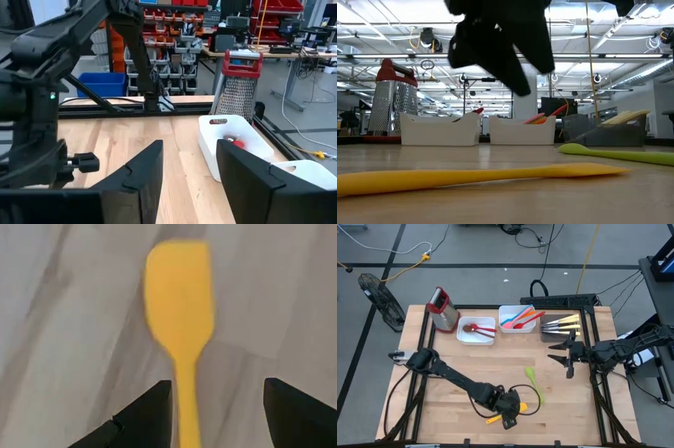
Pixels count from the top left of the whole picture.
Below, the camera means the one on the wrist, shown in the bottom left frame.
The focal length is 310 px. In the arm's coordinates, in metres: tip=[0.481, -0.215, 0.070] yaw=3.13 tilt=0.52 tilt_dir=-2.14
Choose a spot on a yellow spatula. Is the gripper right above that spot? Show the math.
Yellow spatula: at (181, 313)
Spot straight below the gripper: (174, 380)
Offset right in the picture ≈ 0.003 m
Offset up in the picture ≈ 0.036 m
Picture right, in the arm's axes = (cos(yaw), sin(yaw)) = (cos(3.13), sin(3.13)) = (-1.000, 0.012)
Picture up, in the arm's axes = (-sin(yaw), cos(yaw)) = (-0.012, -1.000)
Move = offset right · picture right + offset up · picture up = 0.003 · (-1.000, 0.012) + 0.036 · (-0.012, -1.000) = (-0.003, -0.036) m
Goal = tip + move = (0.481, -0.215) + (-0.003, -0.036) = (0.478, -0.251) m
Distance to move = √((-0.003)² + (-0.036)²) = 0.036 m
Lined up (within 0.02 m)? 0.036 ≥ 0.02, so no
